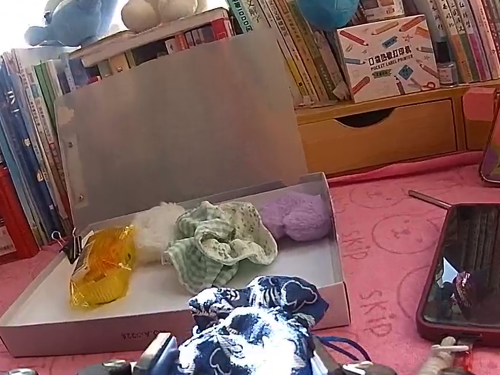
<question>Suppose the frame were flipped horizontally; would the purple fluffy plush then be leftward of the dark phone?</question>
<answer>no</answer>
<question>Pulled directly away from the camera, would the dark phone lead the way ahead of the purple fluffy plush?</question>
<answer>no</answer>
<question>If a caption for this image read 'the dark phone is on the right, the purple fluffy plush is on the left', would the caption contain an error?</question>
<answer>no</answer>
